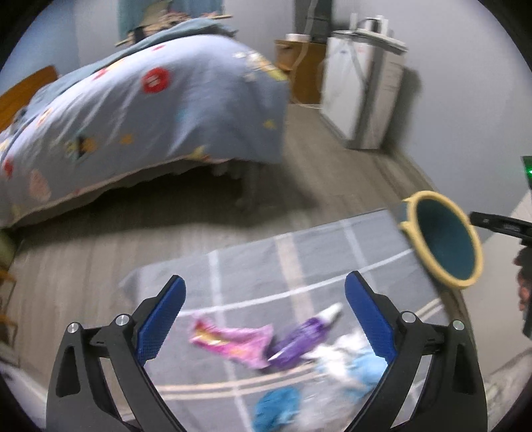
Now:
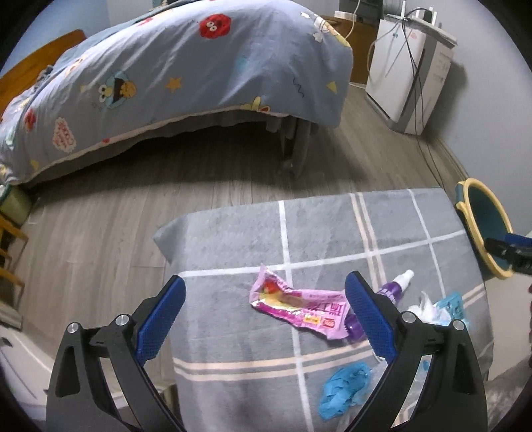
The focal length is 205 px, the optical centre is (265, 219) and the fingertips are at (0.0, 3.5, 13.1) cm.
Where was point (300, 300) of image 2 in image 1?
[226, 337]
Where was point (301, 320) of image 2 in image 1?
[231, 352]
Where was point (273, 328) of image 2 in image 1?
[210, 358]
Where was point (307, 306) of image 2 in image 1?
[235, 341]
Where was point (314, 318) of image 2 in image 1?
[242, 351]
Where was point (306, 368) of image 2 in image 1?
[242, 391]
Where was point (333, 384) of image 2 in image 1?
[263, 405]
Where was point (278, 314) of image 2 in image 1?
[212, 347]
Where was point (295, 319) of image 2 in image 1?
[227, 351]
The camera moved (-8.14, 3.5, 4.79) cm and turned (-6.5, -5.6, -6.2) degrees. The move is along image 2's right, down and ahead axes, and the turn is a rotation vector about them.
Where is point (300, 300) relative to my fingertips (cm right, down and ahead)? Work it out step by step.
Same point in image 1: (226, 337)
Lens distortion: too large to triangulate
Depth by eye ~ 20.8 cm
Right of the camera ~ 3.8 cm
Down from the camera ~ 8.9 cm
From the fingertips = (right, down, depth) - fingertips = (3.8, 8.9, 20.8) - (0.0, 3.5, 13.1) = (3.8, 5.4, 7.7) cm
Between the fingers? no
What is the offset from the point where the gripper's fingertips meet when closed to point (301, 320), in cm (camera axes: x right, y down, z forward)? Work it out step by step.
Same point in image 1: (231, 352)
Lens distortion: too large to triangulate
Depth by eye ~ 20.6 cm
Right of the camera ~ 4.0 cm
Down from the camera ~ 11.3 cm
From the fingertips = (right, down, depth) - fingertips = (4.0, 11.3, 20.6) - (0.0, 3.5, 13.1) = (4.0, 7.8, 7.5) cm
Between the fingers? no
